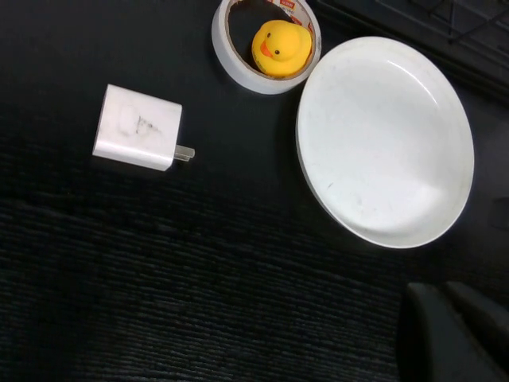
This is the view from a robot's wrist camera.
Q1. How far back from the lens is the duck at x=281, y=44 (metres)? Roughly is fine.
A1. about 0.39 metres

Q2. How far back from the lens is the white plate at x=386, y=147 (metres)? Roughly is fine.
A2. about 0.46 metres

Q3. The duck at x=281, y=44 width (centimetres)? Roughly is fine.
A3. about 5 centimetres

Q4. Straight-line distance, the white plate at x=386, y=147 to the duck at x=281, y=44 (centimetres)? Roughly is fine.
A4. about 14 centimetres

